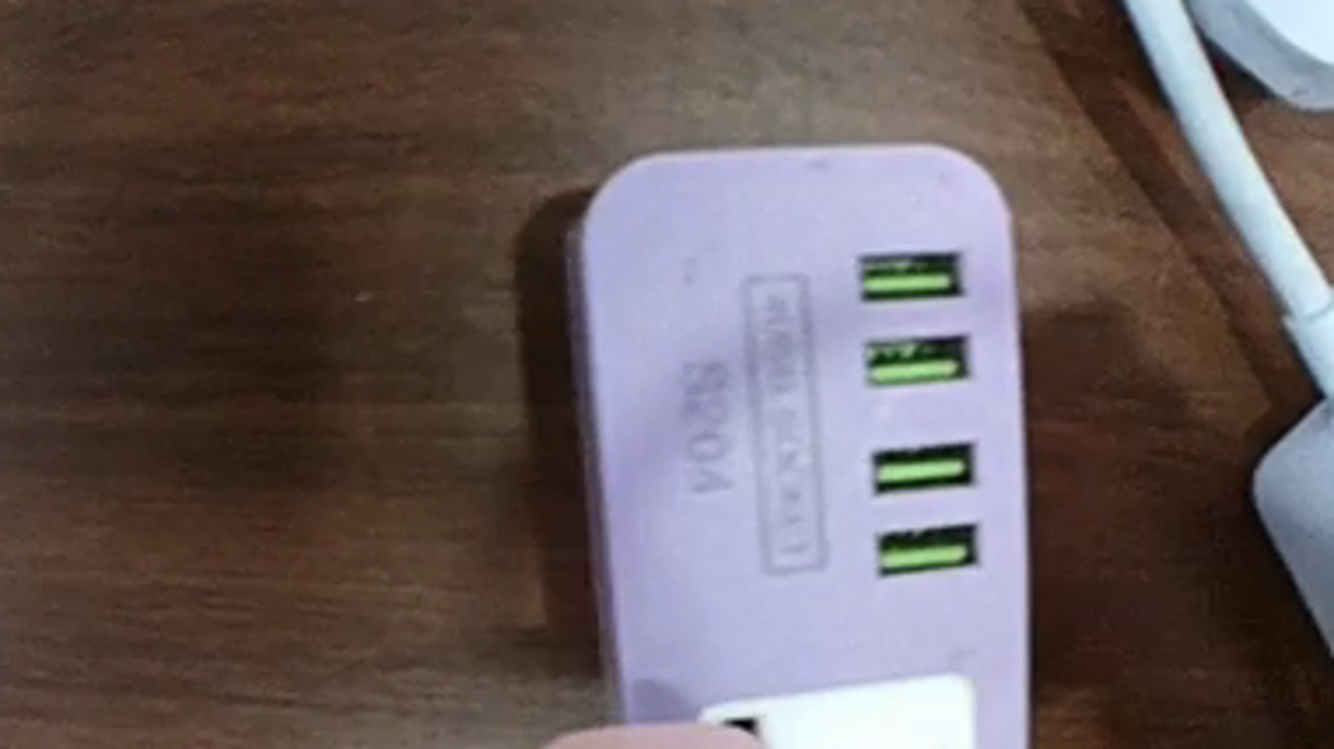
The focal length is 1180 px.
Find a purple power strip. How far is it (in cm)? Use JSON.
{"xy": [803, 362], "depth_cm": 12.7}
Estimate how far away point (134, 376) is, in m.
0.147
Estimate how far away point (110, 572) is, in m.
0.151
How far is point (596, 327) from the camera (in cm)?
12.4
